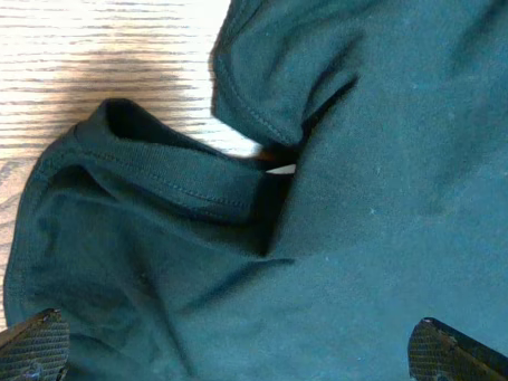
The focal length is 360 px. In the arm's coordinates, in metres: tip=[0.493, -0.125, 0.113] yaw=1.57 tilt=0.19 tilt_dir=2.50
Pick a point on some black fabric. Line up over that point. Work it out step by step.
Black fabric: pixel (243, 281)
Where the gripper would land: (218, 208)
Gap right in the picture ≈ 0.016 m
Gap up in the picture ≈ -0.054 m
Picture right, in the arm's axes = (cos(yaw), sin(yaw)) = (cos(1.57), sin(1.57)) = (0.001, 1.000)
Picture up, in the arm's axes = (-sin(yaw), cos(yaw)) = (-1.000, 0.001)
Move = gap right × picture right + gap up × picture up = 0.016 × (0.001, 1.000) + (-0.054) × (-1.000, 0.001) = (0.054, 0.016) m
Target = tip + move = (0.493, -0.125) + (0.054, 0.016) = (0.547, -0.109) m
Length of the move = √(0.054² + 0.016²) = 0.056 m
Already lined up (within 0.02 m)? 0.056 ≥ 0.02, so no
